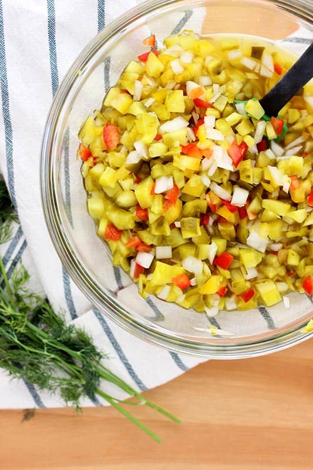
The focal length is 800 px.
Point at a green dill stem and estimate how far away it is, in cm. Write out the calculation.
Position in the image: (128, 415)
Opposite edges: (97, 390), (161, 442)
Size in the image = sqrt((161 - 97)^2 + (442 - 390)^2) = 82 px
Physical size ≈ 5.1 cm
Depth = focal length * physical size / size in the image = 800 * 5.1 / 82 = 49.8 cm
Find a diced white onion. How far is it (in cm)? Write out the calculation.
Position in the image: (174, 125)
Opposite edges: (160, 129), (187, 121)
Size in the image = sqrt((187 - 160)^2 + (129 - 121)^2) = 28 px
Physical size ≈ 1.5 cm
Depth = focal length * physical size / size in the image = 800 * 1.5 / 28 = 42.9 cm
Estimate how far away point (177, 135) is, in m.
0.403
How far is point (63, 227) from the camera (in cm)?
43.5
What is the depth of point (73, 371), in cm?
48.6
